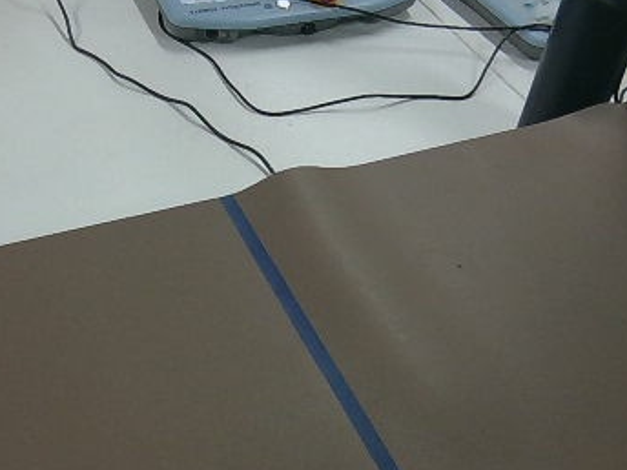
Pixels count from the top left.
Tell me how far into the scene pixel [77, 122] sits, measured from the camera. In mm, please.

797 millimetres

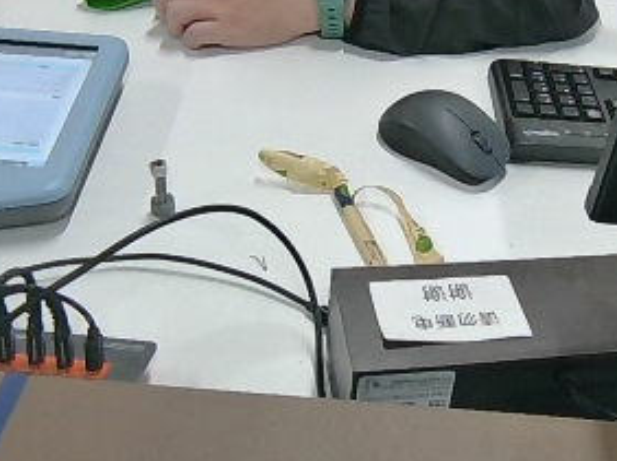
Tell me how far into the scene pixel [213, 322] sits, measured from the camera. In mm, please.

621 millimetres

